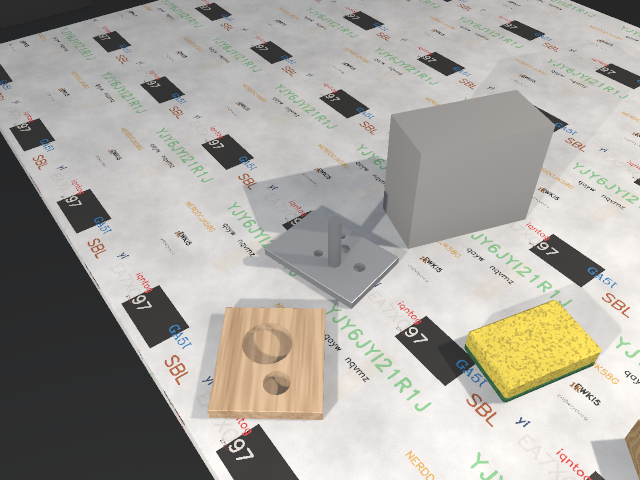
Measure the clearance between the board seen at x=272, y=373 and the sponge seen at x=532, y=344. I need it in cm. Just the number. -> 12.8
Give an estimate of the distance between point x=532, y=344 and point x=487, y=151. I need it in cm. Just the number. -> 18.7
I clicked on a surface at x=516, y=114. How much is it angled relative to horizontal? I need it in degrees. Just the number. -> 0
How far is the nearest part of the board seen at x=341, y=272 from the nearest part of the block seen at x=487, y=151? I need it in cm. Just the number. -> 2.4
